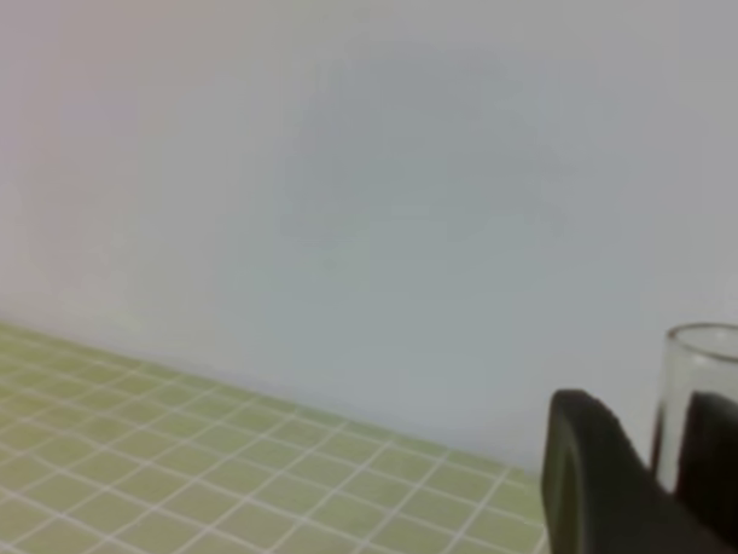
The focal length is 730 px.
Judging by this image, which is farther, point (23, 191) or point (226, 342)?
point (23, 191)

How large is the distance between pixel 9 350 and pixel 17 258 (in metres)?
0.12

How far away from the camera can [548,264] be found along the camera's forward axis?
0.52 metres

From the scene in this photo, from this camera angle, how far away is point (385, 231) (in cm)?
58.2

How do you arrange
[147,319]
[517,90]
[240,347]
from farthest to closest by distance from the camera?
1. [147,319]
2. [240,347]
3. [517,90]

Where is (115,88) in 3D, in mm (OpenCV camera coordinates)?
(-239, -177, 696)

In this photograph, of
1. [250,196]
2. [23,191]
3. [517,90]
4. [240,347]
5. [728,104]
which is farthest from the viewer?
[23,191]

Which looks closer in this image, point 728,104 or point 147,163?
point 728,104

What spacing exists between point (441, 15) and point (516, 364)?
0.845 feet

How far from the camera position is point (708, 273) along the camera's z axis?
0.47 m

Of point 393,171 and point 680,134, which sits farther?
point 393,171

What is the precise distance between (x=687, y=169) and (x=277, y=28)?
0.33 meters

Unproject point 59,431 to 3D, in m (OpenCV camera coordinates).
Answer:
(-0.257, 0.128, 0.608)

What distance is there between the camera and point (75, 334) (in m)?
0.81

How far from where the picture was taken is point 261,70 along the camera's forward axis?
1.985 ft

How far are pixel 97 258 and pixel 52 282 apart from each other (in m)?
0.09

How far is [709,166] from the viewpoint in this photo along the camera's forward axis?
18.07 inches

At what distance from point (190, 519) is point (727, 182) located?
1.326 ft

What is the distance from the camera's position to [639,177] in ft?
1.58

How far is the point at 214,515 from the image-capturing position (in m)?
0.49

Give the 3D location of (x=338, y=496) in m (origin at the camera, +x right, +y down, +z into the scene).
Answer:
(-0.021, 0.156, 0.519)

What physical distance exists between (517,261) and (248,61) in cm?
27.6

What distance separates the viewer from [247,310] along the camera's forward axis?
26.60 inches
